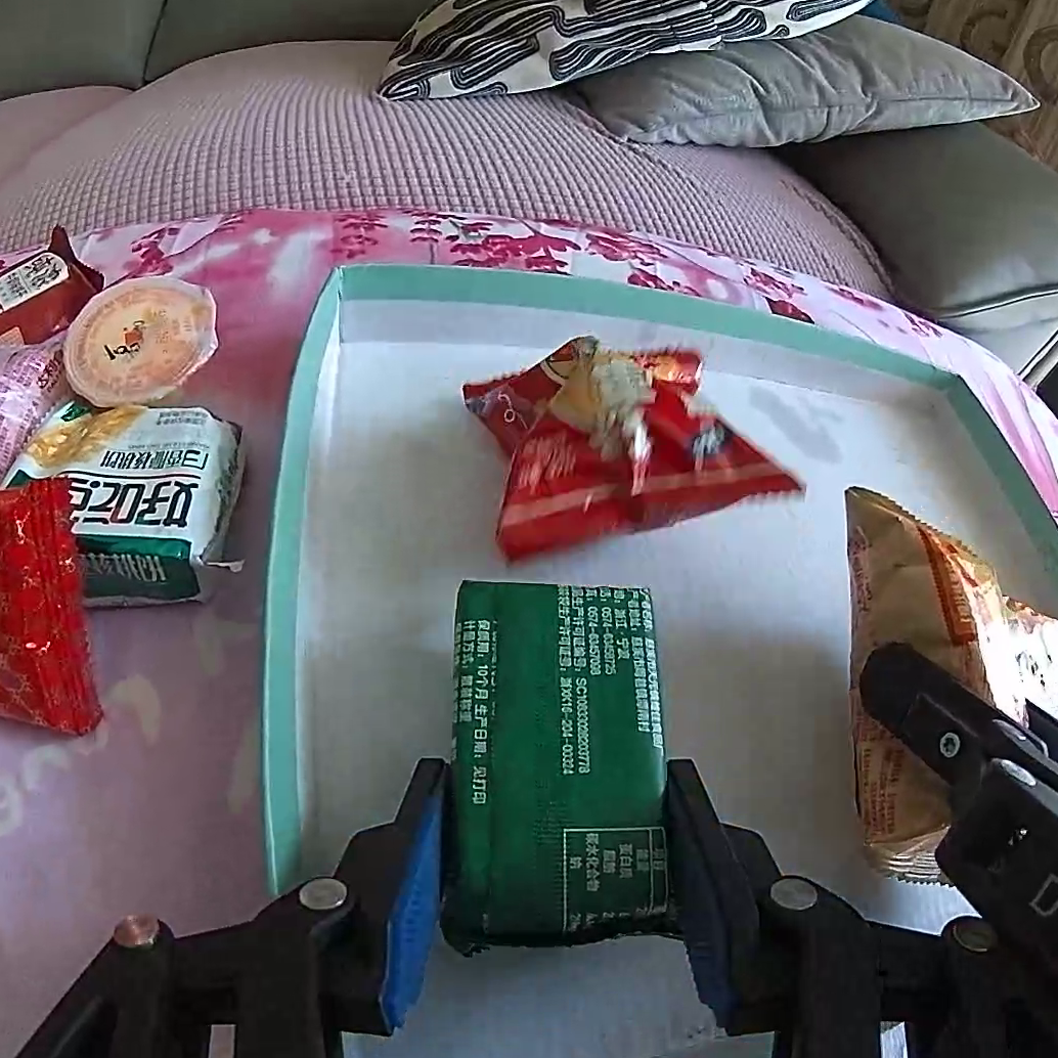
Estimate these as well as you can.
(1) If a reach ended at the green snack pack near (558, 762) instead of the jelly cup, which way must the arm go to fix it, right or left?
Solution: Left
(2) Which would a vertical shutter slit moving right-to-left across the frame expose last, the green snack pack near (558, 762) or the jelly cup?
Solution: The jelly cup
(3) Which way should the camera pan to bring the green-white pack near (142, 507) to the middle of the frame: right or left?
Solution: Left
(4) Starting from the middle of the photo, should the arm slide right or left to avoid the green-white pack near (142, 507)?
Solution: Right
